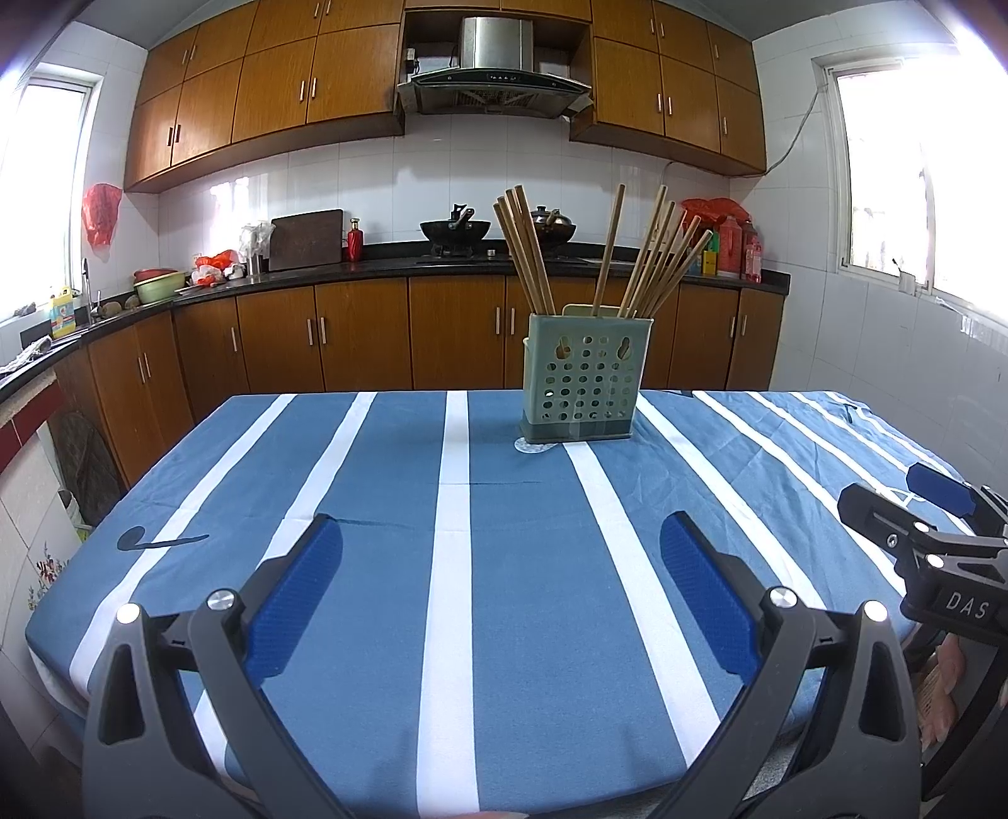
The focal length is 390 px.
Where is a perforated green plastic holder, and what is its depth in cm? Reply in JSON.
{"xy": [583, 362], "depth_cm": 39.1}
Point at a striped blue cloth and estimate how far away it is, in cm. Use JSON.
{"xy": [502, 646], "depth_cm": 19.5}
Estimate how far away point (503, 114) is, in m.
1.590
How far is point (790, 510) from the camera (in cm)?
29.6
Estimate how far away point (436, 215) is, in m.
1.783
